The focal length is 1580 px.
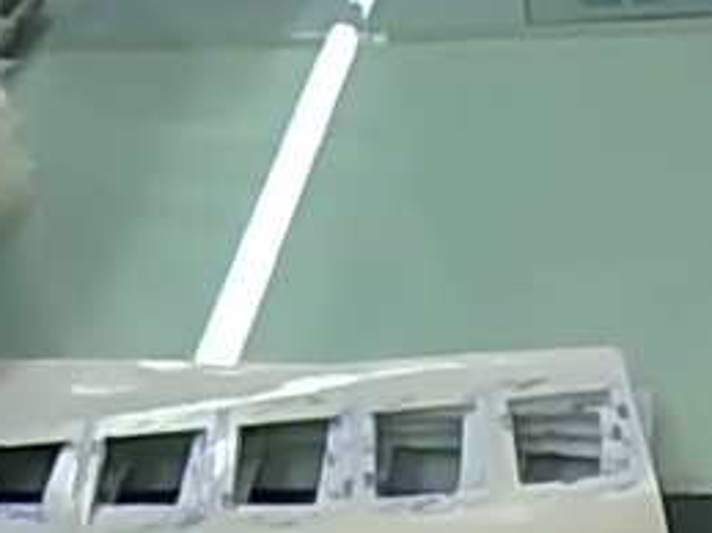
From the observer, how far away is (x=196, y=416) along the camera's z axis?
45.7cm

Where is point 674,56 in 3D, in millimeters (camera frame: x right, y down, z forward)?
(133, -88, 655)

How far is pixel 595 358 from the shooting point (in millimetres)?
458

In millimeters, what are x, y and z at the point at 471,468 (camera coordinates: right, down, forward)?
(32, 55, 435)

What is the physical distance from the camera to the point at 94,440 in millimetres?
454

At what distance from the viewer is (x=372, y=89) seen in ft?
2.131

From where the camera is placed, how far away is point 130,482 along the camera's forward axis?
0.462m

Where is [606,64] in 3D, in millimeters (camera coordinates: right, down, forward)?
(105, -85, 658)

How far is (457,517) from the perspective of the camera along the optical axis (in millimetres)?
411

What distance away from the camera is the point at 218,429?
1.475ft

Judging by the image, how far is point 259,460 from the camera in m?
0.462

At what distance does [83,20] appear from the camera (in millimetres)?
750
